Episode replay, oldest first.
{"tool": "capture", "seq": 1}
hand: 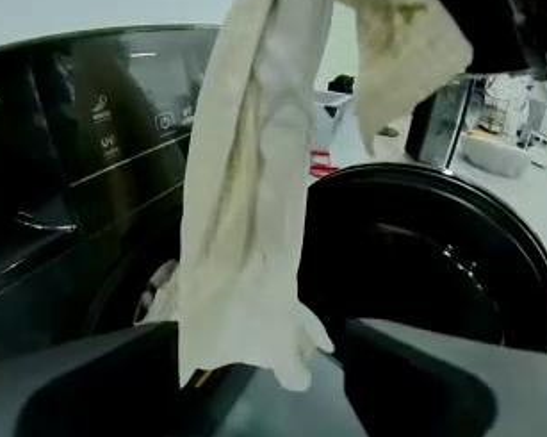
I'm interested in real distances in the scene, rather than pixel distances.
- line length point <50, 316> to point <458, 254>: 15.8 in.
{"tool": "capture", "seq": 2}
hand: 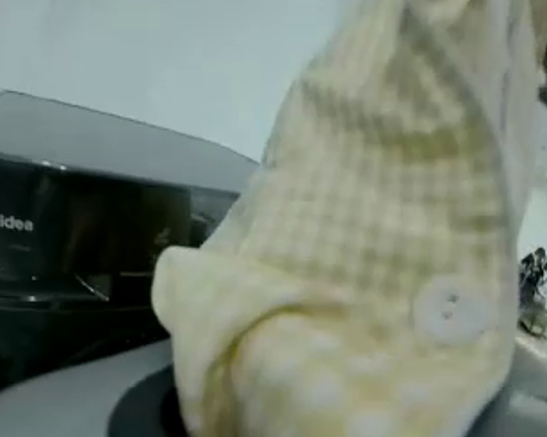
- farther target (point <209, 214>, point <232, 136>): Point <232, 136>.
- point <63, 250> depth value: 7.3 in.
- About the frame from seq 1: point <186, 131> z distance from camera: 8.6 in.
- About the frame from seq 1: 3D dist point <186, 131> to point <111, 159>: 2.9 in.
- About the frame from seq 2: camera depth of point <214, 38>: 34.4 in.
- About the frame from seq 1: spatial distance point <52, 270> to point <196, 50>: 8.1 in.
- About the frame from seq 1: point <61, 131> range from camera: 5.1 in.
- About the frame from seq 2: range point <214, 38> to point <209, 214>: 36.4 in.
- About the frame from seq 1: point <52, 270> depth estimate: 6.0 in.
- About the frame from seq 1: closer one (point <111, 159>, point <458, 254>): Point <111, 159>.
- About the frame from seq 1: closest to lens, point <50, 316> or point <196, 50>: Point <50, 316>.
